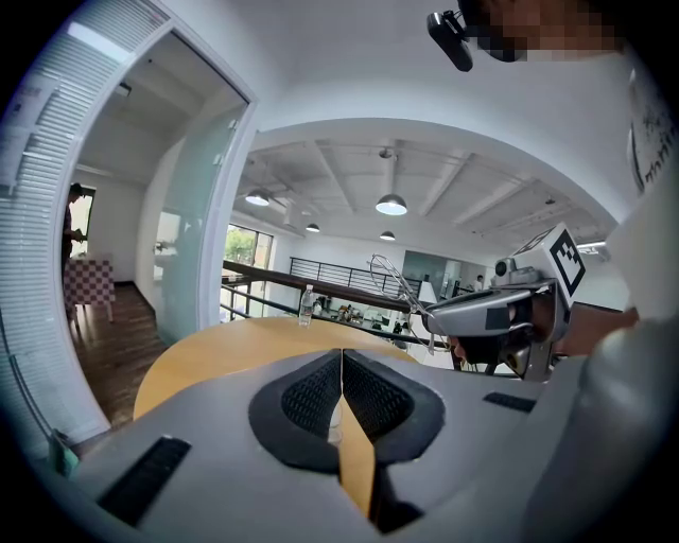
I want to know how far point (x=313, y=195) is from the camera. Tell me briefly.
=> Somewhere near 487 centimeters.
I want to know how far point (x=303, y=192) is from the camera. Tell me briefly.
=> Somewhere near 469 centimeters.
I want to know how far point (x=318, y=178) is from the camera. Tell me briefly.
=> Somewhere near 390 centimeters.
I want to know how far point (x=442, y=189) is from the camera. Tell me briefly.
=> Somewhere near 342 centimeters.
